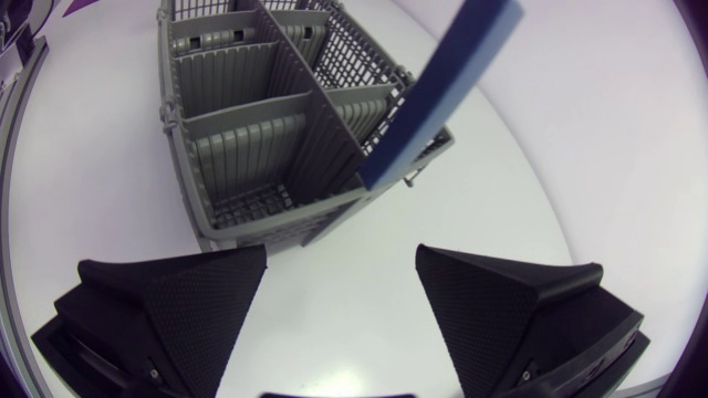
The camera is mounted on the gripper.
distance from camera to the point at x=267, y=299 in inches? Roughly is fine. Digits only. 7
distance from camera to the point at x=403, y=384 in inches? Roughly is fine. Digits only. 7
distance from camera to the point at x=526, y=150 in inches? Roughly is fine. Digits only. 19
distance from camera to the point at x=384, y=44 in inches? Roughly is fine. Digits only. 16
